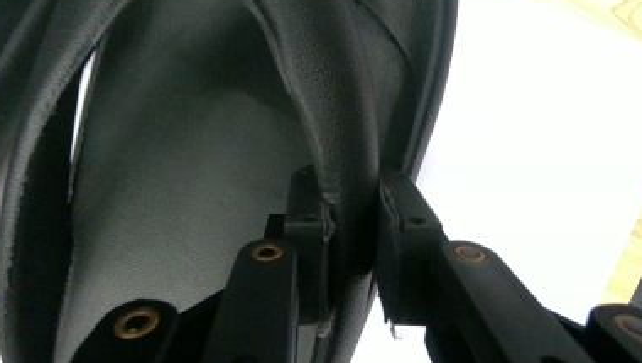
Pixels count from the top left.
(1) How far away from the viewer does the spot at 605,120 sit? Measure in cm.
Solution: 30.6 cm
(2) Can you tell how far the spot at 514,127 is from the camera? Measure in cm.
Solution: 30.5 cm
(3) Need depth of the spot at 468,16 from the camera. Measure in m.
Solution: 0.302 m
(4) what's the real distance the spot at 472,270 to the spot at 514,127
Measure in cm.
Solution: 27.7 cm
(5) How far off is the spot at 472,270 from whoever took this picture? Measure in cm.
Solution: 6.8 cm
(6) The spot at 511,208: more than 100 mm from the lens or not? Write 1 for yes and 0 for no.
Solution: 1
